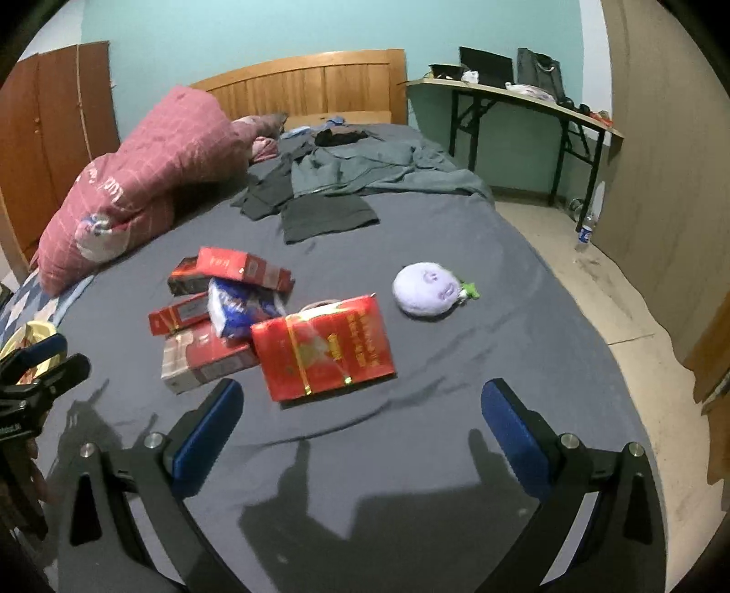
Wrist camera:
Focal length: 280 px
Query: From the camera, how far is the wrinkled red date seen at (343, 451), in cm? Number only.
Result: not in the image
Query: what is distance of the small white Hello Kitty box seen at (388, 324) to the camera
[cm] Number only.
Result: not visible
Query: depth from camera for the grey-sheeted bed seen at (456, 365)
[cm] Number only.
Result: 20.2
